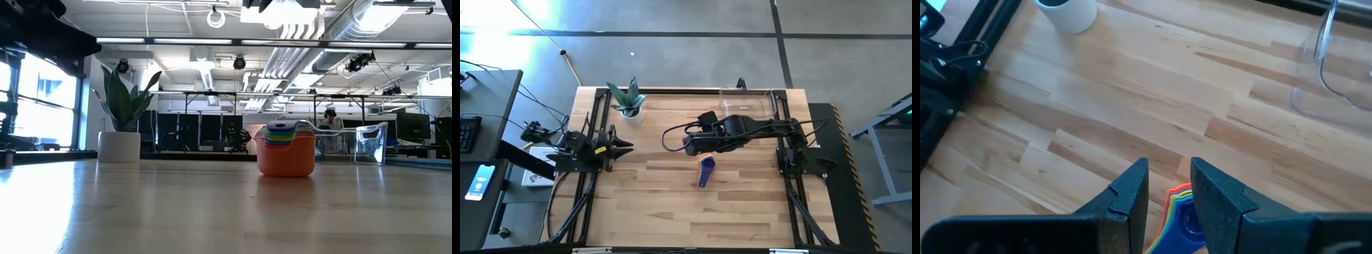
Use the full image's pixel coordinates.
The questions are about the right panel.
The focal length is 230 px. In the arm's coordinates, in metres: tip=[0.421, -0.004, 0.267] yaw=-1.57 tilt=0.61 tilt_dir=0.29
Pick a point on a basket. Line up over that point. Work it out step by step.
Basket: at (1336, 63)
Going straight down, the gripper lands at: (1188, 174)
Offset right in the image ≈ 0.249 m
Offset up in the image ≈ 0.180 m
Image right, in the arm's axes = (cos(yaw), sin(yaw)) = (cos(-1.57), sin(-1.57)) = (0.001, -1.000)
Image up, in the arm's axes = (-sin(yaw), cos(yaw)) = (1.000, 0.001)
Move = offset right · image right + offset up · image up = 0.249 · (0.001, -1.000) + 0.180 · (1.000, 0.001) = (0.180, -0.249) m
New position = tip + move = (0.421, -0.004) + (0.180, -0.249) = (0.601, -0.253) m
Distance to move = √(0.180² + (-0.249)²) = 0.307 m
Lined up to begin with (within 0.02 m)? 0.307 ≥ 0.02, so no
